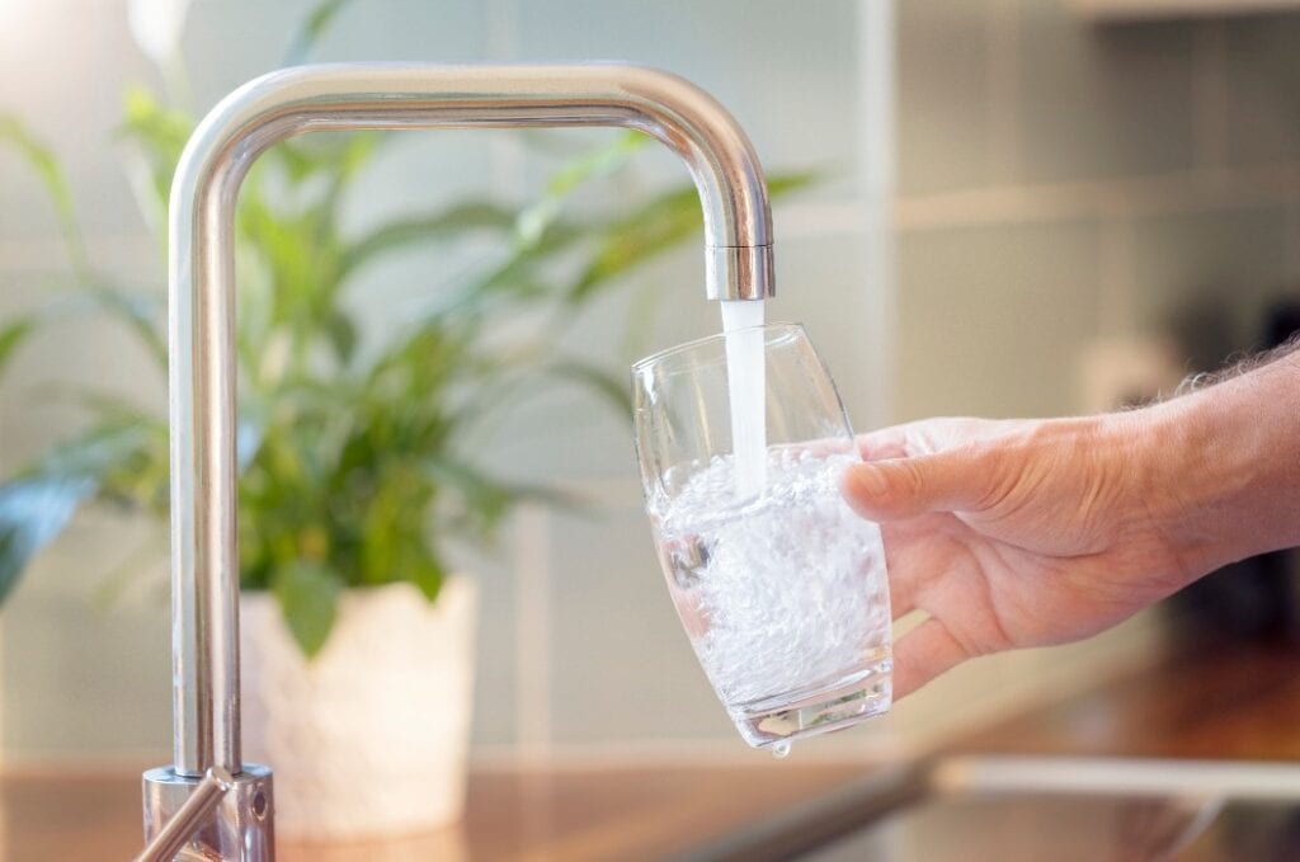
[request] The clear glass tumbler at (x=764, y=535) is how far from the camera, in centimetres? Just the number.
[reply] 97.6
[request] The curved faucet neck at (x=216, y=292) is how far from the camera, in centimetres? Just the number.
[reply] 95.0
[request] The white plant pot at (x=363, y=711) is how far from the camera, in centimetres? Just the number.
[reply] 150.2
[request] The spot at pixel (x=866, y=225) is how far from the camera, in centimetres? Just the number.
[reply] 168.6
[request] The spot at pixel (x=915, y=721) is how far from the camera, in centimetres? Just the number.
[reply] 169.0
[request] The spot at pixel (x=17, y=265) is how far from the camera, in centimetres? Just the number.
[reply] 181.5
